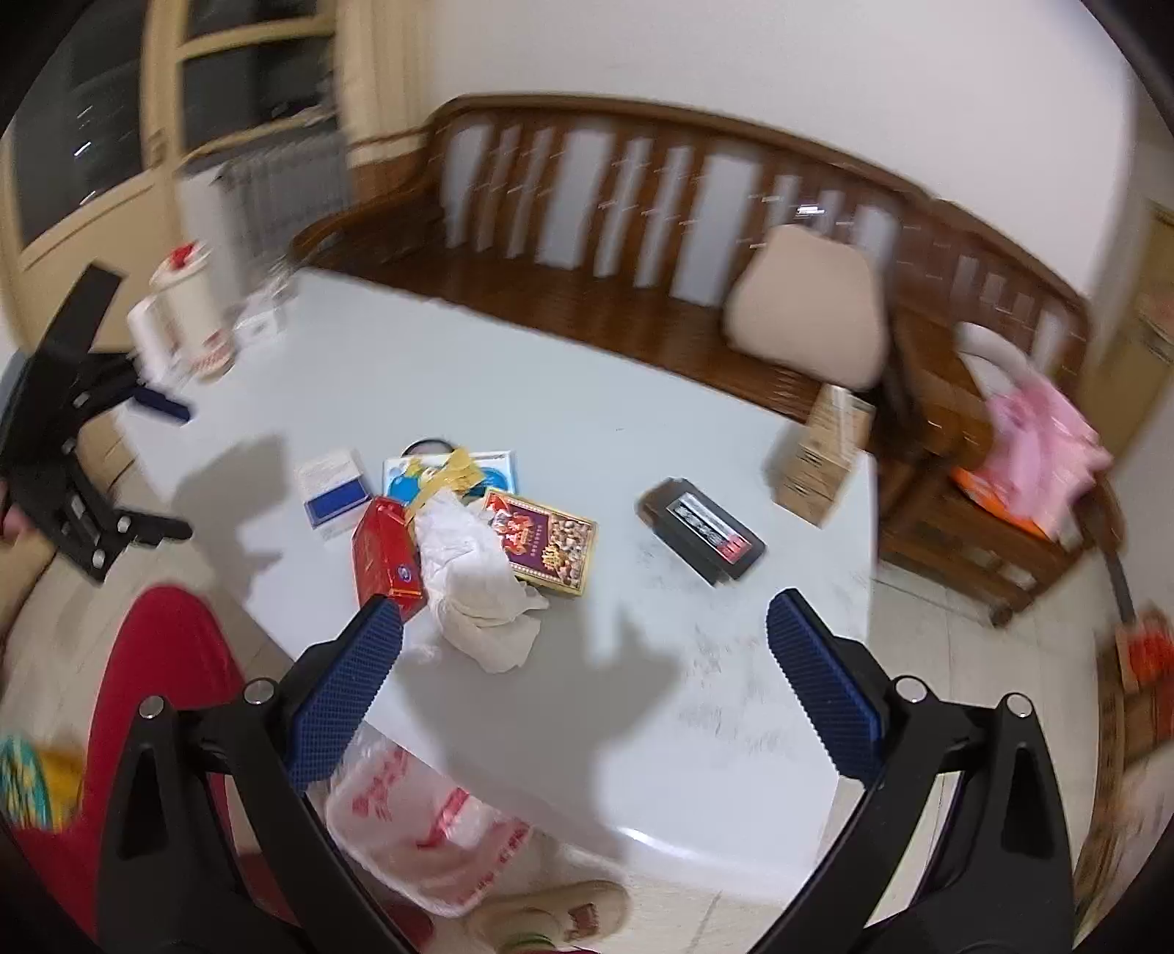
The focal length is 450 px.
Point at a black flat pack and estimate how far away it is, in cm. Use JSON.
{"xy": [701, 529], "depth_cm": 35.8}
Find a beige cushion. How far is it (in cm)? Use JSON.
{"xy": [808, 309], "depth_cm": 96.6}
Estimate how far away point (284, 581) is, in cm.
31.0
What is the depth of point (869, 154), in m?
0.855
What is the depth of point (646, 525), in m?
0.389
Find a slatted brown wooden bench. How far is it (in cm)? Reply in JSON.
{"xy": [588, 243], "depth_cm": 131.0}
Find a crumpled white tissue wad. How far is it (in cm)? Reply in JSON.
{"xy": [478, 588], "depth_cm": 29.6}
